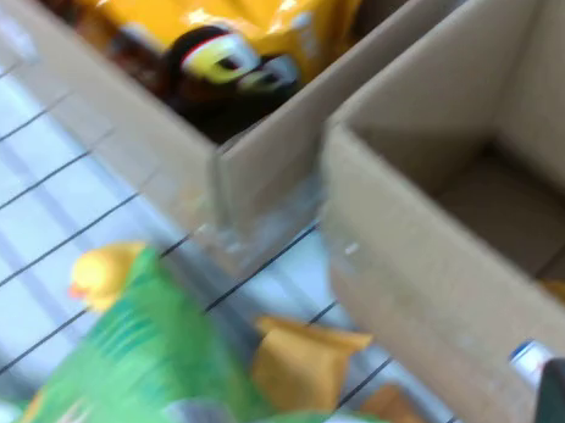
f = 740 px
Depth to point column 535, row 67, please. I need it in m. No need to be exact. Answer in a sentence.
Seen from the camera, point column 535, row 67 lies at a depth of 0.41 m.
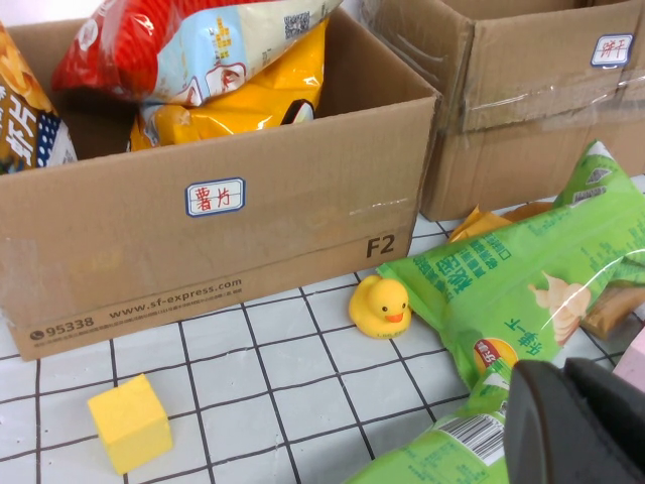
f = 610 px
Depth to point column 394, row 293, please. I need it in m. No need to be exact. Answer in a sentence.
Seen from the camera, point column 394, row 293 lies at a depth of 0.43 m.
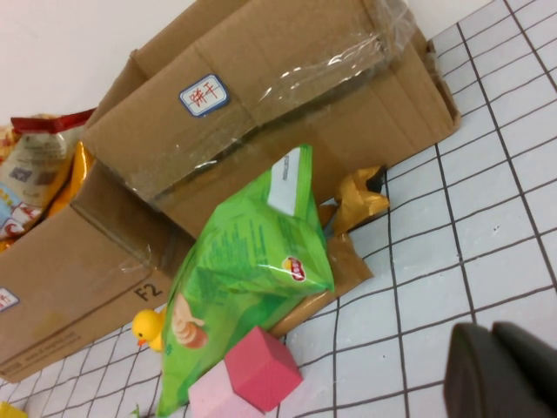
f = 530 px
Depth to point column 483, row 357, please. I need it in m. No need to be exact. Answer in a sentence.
Seen from the camera, point column 483, row 357 lies at a depth of 0.10 m.
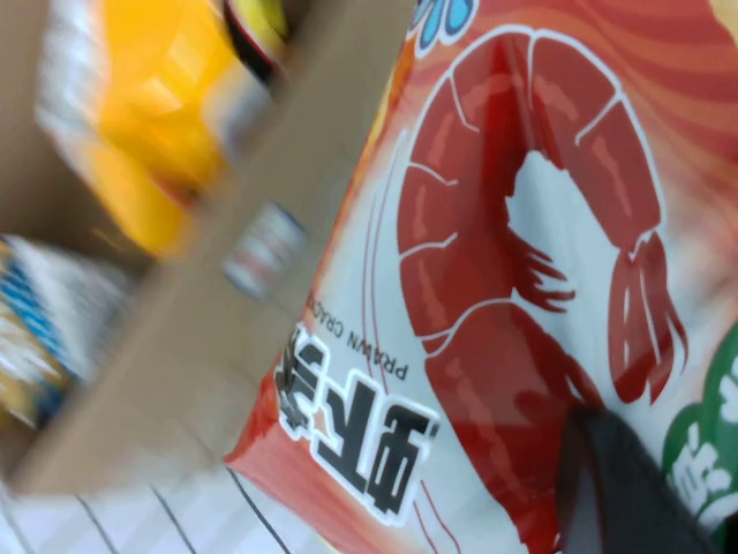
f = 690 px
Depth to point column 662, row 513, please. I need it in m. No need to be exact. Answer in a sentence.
Seen from the camera, point column 662, row 513 lies at a depth of 0.08 m.
